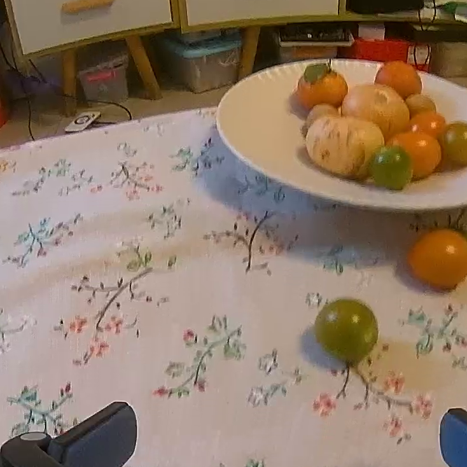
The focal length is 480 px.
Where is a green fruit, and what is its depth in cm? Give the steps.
Location: (345, 329)
Opposite edges: (321, 309), (373, 349)
Size in pixels = sqrt((373 - 321)^2 + (349 - 309)^2) = 66 px
Actual size: about 3.0 cm
Depth = focal length * actual size / size in pixels = 480 * 3.0 / 66 = 21.8 cm
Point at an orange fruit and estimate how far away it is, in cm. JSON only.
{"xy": [440, 258], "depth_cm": 24.2}
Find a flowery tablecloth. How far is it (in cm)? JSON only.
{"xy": [125, 272], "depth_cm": 25.4}
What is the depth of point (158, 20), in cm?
90.1
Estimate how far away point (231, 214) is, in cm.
27.7
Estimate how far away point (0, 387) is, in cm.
20.2
